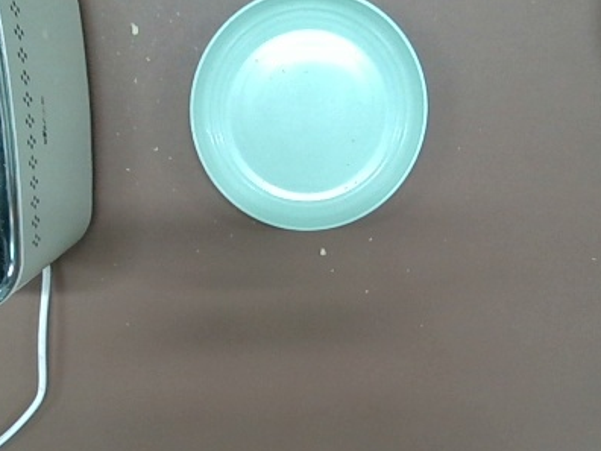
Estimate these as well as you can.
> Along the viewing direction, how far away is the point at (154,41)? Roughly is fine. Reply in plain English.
In camera coordinates, the point at (154,41) has a depth of 20 in.
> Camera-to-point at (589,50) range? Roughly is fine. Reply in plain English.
The range from the camera to the point at (589,50) is 21 in.
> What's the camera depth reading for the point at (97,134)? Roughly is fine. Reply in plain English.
The camera is separated from the point at (97,134) by 20 in.
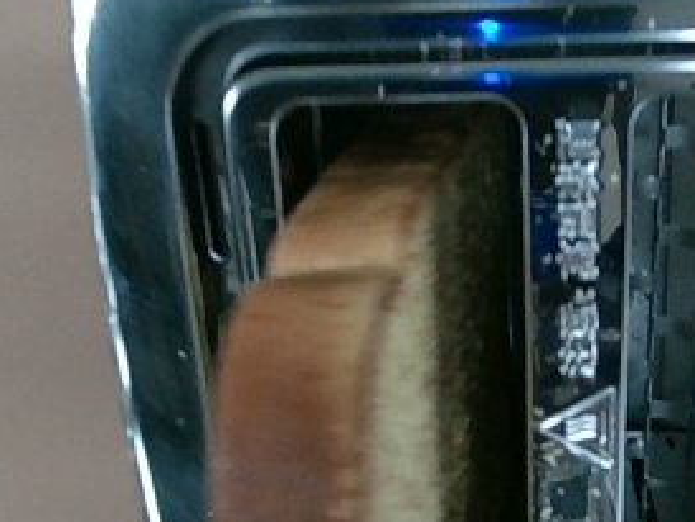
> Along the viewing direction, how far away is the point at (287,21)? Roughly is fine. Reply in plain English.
In camera coordinates, the point at (287,21) has a depth of 6 in.
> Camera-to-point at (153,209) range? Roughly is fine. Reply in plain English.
The range from the camera to the point at (153,209) is 6 in.
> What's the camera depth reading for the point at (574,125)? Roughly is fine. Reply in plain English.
The camera is separated from the point at (574,125) by 5 in.
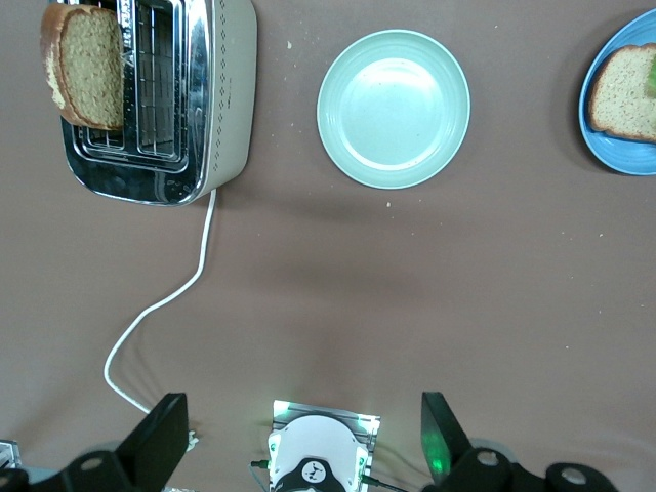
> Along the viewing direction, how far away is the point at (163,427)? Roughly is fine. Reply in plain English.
In camera coordinates, the point at (163,427) has a depth of 5 in.
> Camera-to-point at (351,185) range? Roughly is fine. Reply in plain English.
The range from the camera to the point at (351,185) is 23 in.
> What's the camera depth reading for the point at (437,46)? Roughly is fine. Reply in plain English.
The camera is separated from the point at (437,46) by 19 in.
